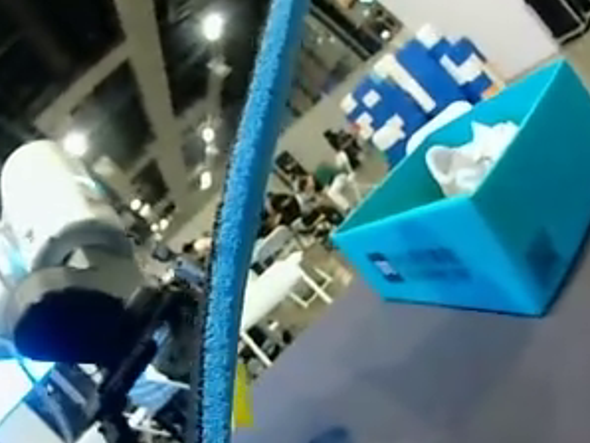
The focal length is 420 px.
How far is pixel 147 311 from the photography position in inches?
10.21

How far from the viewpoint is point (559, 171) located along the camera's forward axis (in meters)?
0.380

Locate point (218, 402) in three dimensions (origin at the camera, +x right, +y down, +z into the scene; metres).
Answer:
(-0.015, 0.038, 0.080)

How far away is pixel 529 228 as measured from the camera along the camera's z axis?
0.354m

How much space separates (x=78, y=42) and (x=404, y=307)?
236.79 inches

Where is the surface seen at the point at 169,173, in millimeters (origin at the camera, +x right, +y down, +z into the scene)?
(-2290, -955, 7517)

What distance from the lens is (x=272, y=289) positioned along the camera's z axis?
2.070m

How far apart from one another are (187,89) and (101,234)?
25.654 feet

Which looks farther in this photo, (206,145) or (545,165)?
(206,145)

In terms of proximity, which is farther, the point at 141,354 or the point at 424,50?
the point at 424,50

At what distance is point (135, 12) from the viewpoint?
5362mm

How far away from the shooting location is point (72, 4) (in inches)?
175.56

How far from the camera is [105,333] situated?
0.260m

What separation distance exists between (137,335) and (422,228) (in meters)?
0.307

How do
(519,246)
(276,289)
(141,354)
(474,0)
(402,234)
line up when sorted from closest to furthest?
(141,354)
(519,246)
(402,234)
(276,289)
(474,0)

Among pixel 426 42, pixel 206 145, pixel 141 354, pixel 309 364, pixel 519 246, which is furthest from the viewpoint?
pixel 206 145

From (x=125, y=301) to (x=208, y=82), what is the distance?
8.112 meters

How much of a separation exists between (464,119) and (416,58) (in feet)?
11.221

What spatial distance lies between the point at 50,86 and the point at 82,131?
116.0 cm

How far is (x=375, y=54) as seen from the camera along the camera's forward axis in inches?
262.15

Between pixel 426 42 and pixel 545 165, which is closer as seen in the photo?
pixel 545 165

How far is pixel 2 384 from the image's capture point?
1.421m

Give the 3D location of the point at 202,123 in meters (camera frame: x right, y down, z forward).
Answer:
(-1.672, -1.911, 7.702)
